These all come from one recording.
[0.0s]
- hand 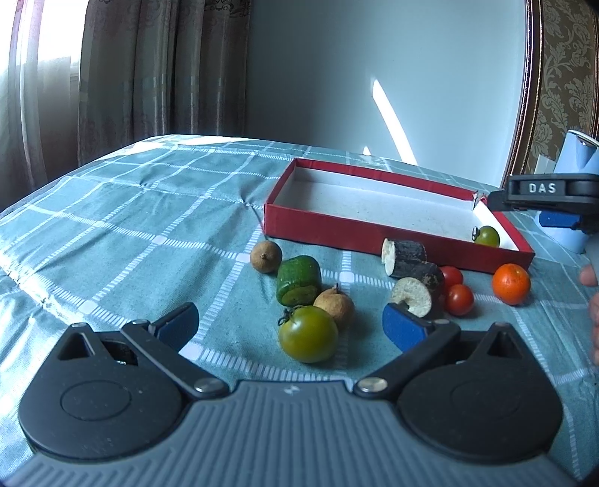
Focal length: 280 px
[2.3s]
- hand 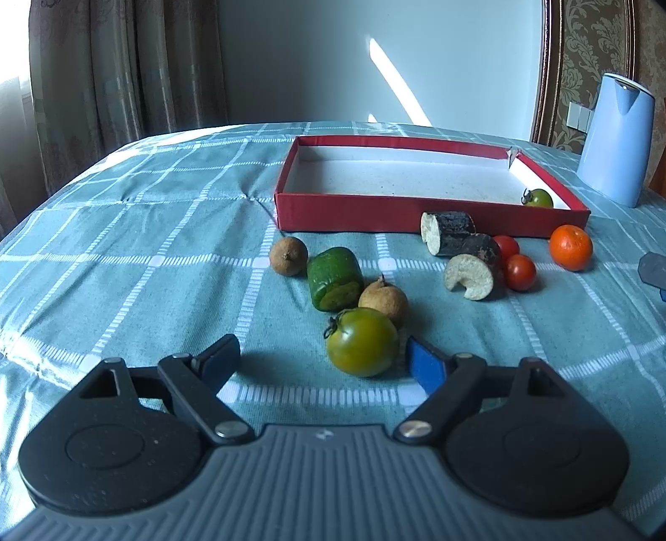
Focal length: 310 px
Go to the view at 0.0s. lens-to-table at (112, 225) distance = 262 mm
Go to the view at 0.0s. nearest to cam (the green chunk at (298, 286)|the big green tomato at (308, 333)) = The big green tomato
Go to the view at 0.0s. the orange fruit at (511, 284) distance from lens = 202 mm
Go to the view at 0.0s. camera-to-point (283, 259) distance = 249 mm
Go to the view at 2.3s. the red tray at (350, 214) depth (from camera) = 240 mm
